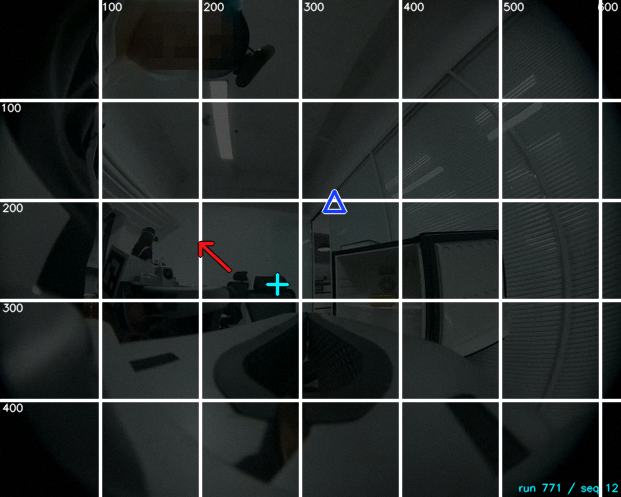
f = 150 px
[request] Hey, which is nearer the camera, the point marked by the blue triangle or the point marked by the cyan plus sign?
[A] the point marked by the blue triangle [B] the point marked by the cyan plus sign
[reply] B
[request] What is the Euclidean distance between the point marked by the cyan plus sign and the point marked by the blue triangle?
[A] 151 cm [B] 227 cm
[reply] A
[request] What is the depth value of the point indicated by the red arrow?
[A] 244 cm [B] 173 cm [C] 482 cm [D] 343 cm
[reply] A
